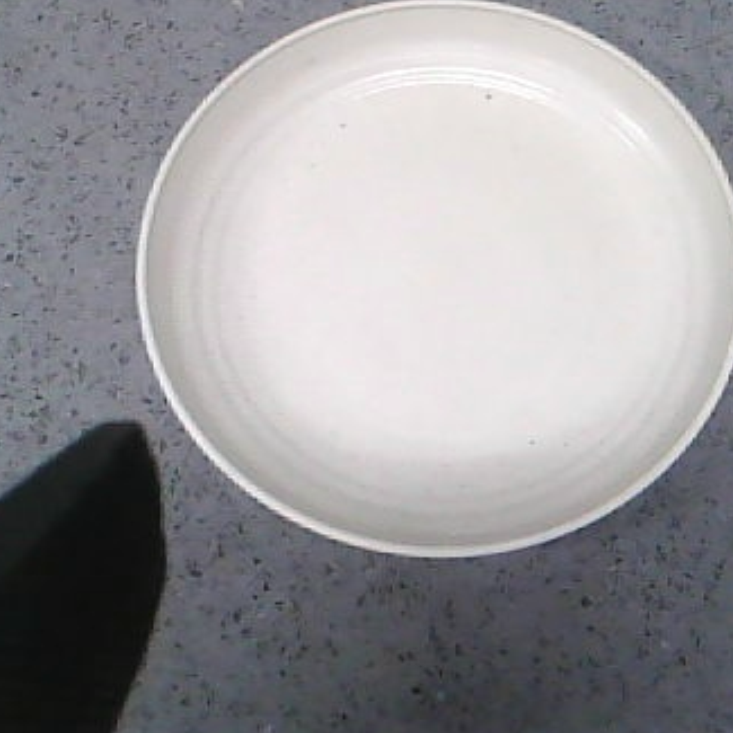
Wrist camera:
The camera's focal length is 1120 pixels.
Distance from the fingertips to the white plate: 25.9 centimetres.
